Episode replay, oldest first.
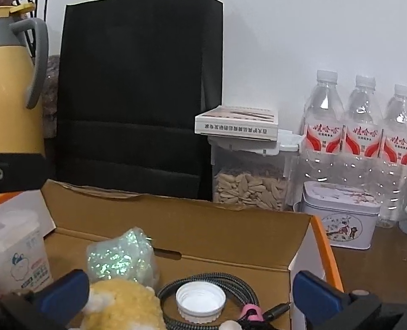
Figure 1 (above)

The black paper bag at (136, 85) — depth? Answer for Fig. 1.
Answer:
0.433 m
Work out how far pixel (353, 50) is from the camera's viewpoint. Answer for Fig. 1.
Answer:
0.439 m
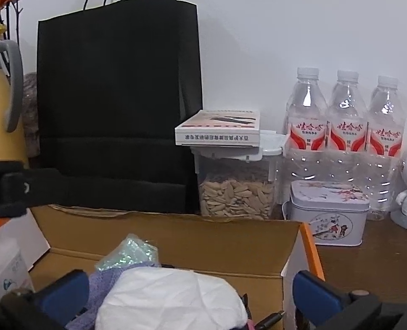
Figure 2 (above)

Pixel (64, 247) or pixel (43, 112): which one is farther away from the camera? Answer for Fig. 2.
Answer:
Pixel (43, 112)
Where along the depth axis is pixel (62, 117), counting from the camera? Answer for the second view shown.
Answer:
0.457 m
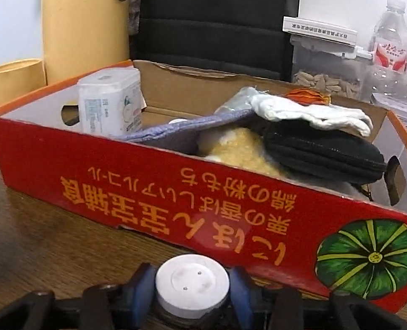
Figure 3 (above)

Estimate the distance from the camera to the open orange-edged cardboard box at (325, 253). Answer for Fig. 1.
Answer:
0.223 m
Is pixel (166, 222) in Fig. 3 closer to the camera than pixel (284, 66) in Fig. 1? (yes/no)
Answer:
Yes
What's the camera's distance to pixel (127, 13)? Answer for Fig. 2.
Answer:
0.389 m
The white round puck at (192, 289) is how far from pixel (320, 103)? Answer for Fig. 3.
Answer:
0.137 m
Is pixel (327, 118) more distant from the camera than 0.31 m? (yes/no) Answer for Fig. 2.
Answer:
Yes
